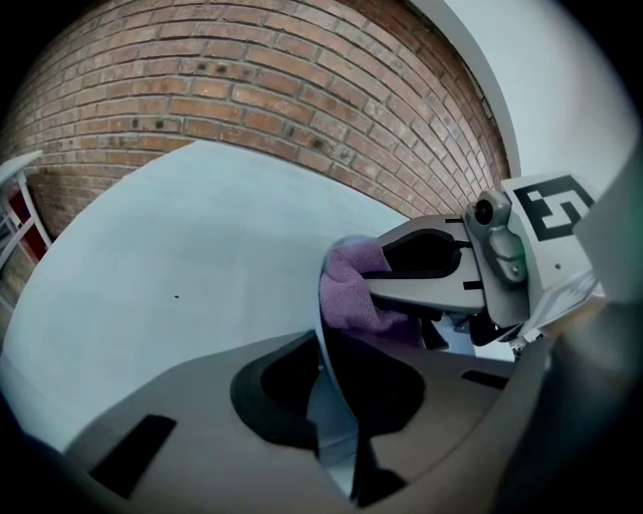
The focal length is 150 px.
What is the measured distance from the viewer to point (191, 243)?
0.12 m

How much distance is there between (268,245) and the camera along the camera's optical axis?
16.4 centimetres

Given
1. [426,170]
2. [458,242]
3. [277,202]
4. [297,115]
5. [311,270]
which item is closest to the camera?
[458,242]

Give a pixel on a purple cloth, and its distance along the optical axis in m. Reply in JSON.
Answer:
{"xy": [353, 296], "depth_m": 0.112}

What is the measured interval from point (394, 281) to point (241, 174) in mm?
303

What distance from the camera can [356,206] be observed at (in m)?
0.39

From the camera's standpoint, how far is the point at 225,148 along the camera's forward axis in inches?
12.01

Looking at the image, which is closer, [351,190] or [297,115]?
[297,115]

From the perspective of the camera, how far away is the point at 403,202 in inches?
23.88

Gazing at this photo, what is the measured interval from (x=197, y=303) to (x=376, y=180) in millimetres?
606

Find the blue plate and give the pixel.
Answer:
(336, 435)

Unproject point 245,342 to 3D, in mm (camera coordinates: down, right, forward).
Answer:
(62, -55, 93)

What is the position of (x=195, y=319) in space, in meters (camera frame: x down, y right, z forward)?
(0.046, -0.090, 0.084)

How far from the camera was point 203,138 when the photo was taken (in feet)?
0.99

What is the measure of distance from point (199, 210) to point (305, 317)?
17.1cm

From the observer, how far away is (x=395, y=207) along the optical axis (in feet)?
2.04

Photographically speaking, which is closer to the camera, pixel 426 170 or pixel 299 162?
pixel 299 162

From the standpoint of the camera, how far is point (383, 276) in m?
0.12
